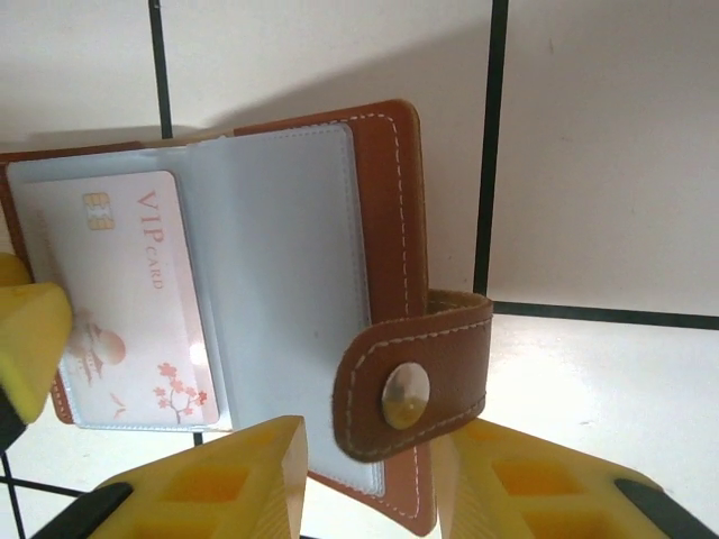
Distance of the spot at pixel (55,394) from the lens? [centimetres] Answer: 16.8 cm
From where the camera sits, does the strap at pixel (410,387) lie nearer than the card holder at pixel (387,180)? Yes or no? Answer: Yes
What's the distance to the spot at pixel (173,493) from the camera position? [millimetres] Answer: 65 mm
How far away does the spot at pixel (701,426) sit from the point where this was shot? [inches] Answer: 5.0 in
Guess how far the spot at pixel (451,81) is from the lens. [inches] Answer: 4.7 in
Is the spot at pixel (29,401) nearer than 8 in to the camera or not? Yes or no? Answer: Yes
